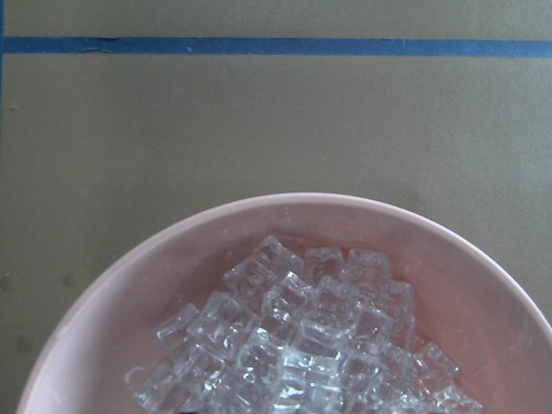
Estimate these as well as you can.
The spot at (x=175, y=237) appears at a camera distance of 13.9cm.
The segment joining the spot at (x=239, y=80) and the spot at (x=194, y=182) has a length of 6.7cm.
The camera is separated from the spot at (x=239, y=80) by 23.9cm.
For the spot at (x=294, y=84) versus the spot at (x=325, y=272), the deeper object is the spot at (x=294, y=84).
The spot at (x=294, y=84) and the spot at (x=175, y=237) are 13.9cm apart.
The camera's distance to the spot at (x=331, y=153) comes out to 24.0cm.
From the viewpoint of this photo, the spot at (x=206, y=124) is 23.8cm away.
